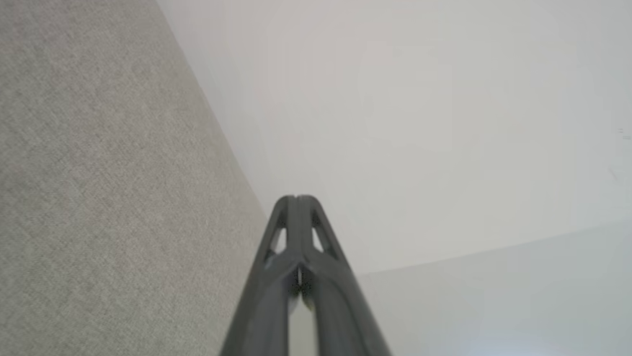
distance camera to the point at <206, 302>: 273 millimeters.
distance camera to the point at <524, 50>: 492 millimeters.
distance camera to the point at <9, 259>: 143 millimeters.
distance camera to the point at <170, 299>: 234 millimeters.
